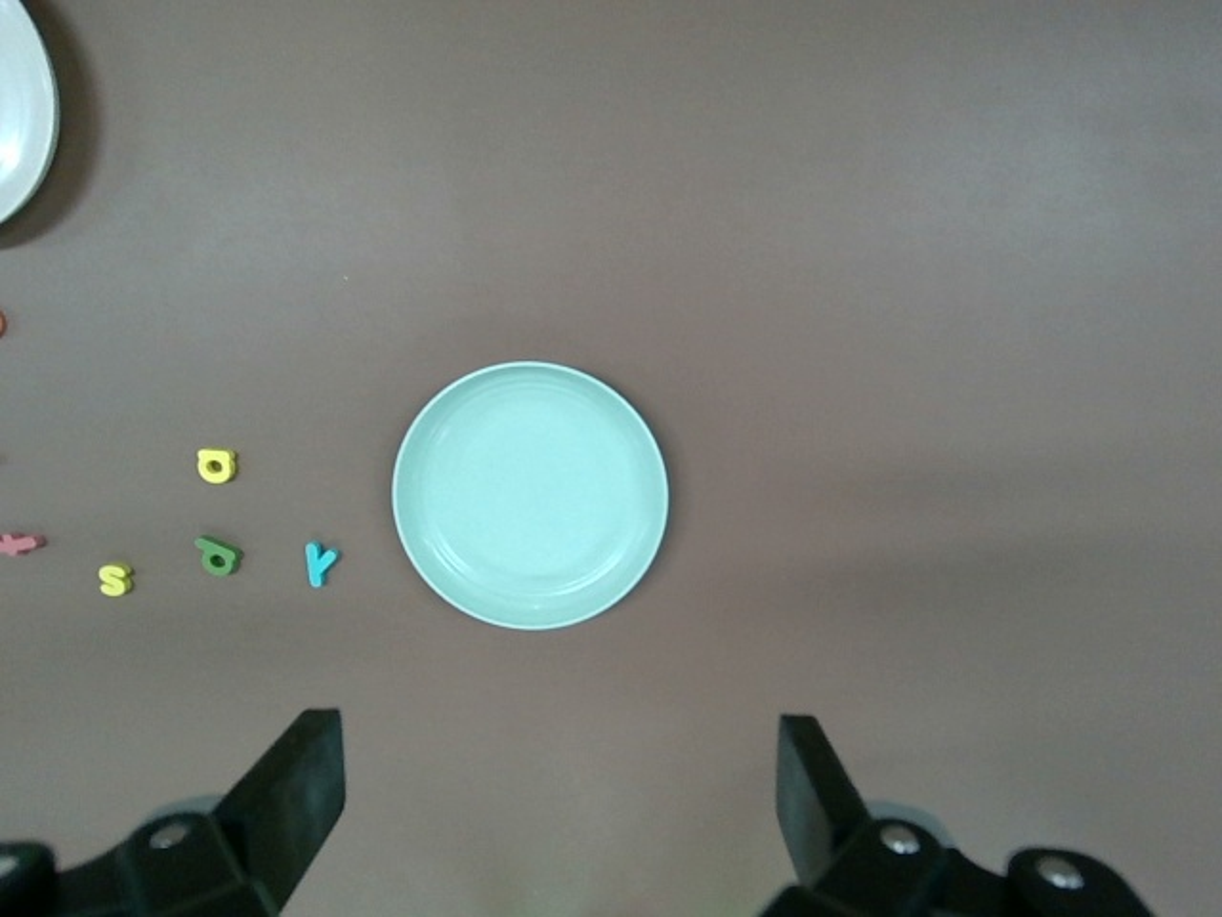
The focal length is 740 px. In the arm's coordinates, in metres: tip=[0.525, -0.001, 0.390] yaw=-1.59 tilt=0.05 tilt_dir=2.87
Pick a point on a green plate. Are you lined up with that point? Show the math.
Green plate: pixel (531, 495)
Where the gripper would land: (602, 454)
Gap right in the image ≈ -0.053 m
Gap up in the image ≈ -0.031 m
Image right, in the arm's axes = (cos(yaw), sin(yaw)) = (cos(-1.59), sin(-1.59)) = (-0.019, -1.000)
Image up, in the arm's axes = (-sin(yaw), cos(yaw)) = (1.000, -0.019)
Move = gap right * image right + gap up * image up = -0.053 * (-0.019, -1.000) + (-0.031) * (1.000, -0.019) = (-0.030, 0.054) m
Goal = tip + move = (0.525, -0.001) + (-0.030, 0.054) = (0.495, 0.053) m
Distance to move = sqrt((-0.030)^2 + 0.054^2) = 0.062 m
Lined up (within 0.02 m)? 0.062 >= 0.02, so no
